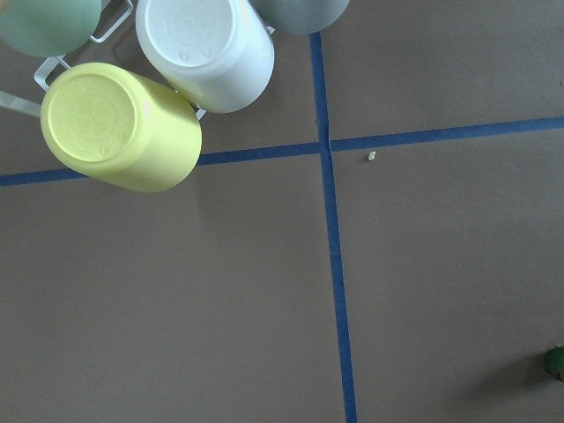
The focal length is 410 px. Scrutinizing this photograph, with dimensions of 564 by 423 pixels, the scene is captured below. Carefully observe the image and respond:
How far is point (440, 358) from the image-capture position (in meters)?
0.360

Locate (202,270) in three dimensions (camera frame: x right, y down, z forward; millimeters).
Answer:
(-71, 50, 364)

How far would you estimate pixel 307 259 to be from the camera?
1.181 feet

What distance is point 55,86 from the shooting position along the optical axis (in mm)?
203

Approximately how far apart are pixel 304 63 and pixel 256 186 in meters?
0.113

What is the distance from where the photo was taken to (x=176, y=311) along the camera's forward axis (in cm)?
36.6

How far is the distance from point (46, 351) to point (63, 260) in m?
0.085

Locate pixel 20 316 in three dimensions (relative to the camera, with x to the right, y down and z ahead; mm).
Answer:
(-238, 94, 372)

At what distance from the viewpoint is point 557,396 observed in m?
0.357

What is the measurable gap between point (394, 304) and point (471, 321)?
0.068m

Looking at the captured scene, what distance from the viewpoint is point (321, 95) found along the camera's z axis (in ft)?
1.160

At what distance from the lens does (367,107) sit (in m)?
0.353

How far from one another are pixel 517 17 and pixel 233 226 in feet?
0.986

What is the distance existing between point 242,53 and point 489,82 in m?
0.242

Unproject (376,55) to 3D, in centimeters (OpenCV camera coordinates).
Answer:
(8.1, -13.6, 35.0)

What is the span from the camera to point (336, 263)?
14.15 inches

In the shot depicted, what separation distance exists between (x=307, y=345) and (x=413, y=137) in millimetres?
204

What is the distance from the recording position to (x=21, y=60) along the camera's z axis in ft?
1.188
